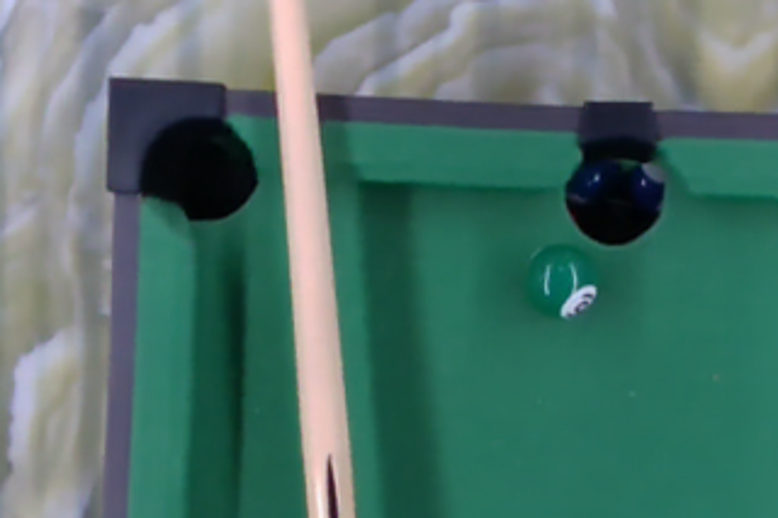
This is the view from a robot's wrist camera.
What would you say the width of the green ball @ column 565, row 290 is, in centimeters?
2 cm
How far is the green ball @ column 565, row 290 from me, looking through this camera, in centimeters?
37 cm
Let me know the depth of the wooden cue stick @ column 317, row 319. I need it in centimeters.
37 cm
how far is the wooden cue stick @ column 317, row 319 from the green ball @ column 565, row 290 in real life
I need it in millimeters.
84 mm
